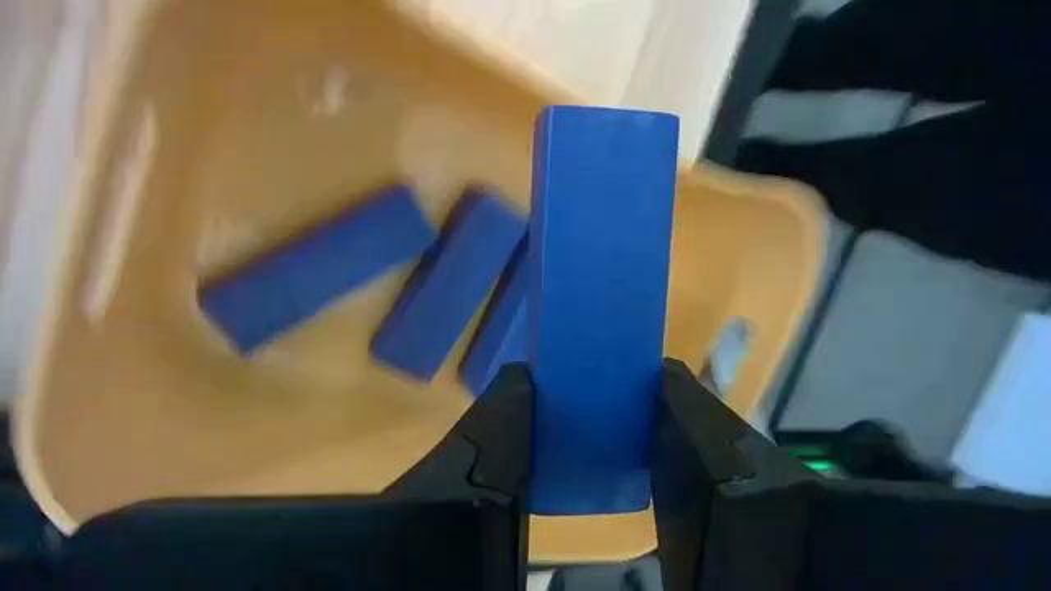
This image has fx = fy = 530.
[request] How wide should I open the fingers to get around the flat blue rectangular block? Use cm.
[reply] 2.3
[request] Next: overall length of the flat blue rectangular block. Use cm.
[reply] 6.7
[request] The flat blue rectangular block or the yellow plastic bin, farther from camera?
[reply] yellow plastic bin
